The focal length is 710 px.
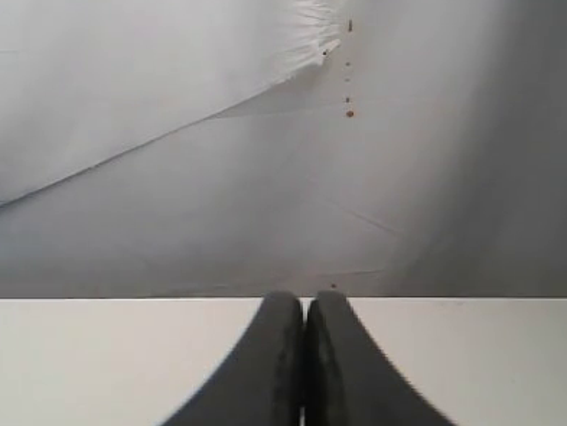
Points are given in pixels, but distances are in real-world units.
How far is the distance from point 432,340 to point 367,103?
0.414 metres

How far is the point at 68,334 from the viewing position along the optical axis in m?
0.656

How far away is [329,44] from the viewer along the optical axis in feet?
3.016

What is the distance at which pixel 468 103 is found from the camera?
0.969 m

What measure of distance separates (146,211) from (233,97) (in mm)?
203

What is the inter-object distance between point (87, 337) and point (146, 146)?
1.240 feet

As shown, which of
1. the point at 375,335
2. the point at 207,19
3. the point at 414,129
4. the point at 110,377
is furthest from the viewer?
the point at 414,129

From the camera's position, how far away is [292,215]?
39.67 inches

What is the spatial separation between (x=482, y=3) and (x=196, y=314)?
1.847ft

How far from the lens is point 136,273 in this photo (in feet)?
3.371

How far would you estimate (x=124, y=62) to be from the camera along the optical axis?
92.7 centimetres

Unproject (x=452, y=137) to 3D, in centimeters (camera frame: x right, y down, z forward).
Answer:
(23.5, -10.5, 98.3)

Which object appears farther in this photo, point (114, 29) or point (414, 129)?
point (414, 129)

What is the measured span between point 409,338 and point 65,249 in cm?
55.9

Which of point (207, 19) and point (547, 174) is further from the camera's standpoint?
point (547, 174)

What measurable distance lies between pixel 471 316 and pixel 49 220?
59.8 centimetres

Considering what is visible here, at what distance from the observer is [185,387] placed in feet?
1.877

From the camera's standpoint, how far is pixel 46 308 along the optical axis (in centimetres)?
70.8

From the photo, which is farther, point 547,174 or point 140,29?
point 547,174

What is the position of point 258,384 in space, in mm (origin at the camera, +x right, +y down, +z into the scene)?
(-3, 20, 85)

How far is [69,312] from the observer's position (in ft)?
2.288

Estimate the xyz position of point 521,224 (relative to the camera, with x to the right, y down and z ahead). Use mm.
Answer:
(343, 16, 1024)

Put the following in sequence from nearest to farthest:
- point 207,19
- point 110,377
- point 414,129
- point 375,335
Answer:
point 110,377, point 375,335, point 207,19, point 414,129
